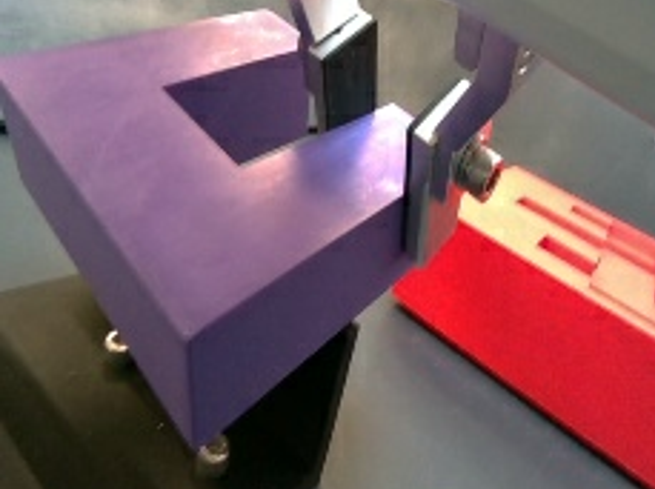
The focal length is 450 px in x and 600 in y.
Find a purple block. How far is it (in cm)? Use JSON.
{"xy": [218, 275], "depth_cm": 9.4}
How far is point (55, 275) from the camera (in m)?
0.192
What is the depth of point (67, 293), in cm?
17.3
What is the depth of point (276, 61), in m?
0.158
